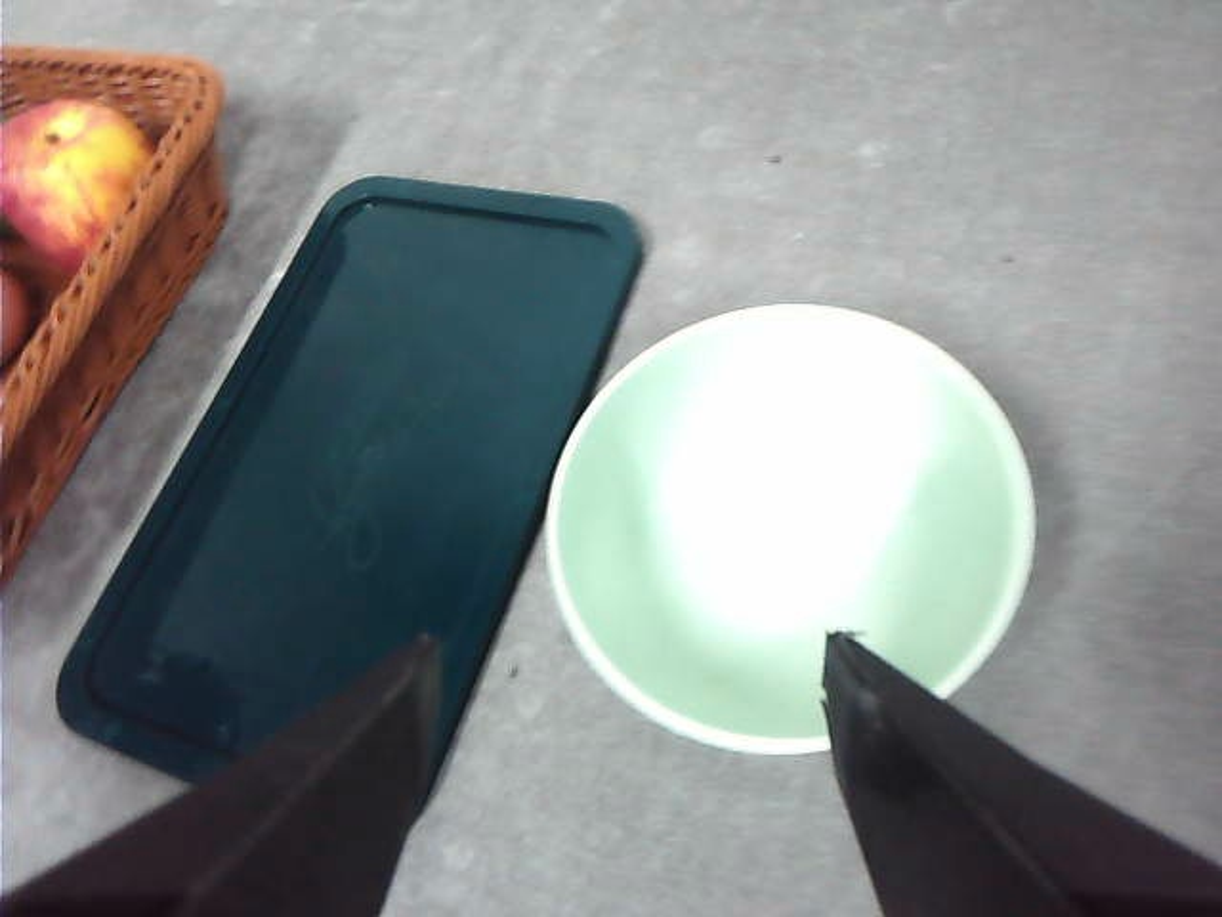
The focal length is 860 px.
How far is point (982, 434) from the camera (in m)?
0.261
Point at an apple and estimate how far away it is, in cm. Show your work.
Position in the image: (73, 153)
Opposite edges: (14, 229), (107, 107)
Size in the image = sqrt((107 - 14)^2 + (229 - 107)^2) = 153 px
True size: about 6.7 cm
Distance = focal length * true size / size in the image = 860 * 6.7 / 153 = 37.7 cm
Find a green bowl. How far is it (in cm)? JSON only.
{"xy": [795, 472], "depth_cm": 31.5}
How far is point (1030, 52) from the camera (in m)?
0.371
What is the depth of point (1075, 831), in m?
0.074
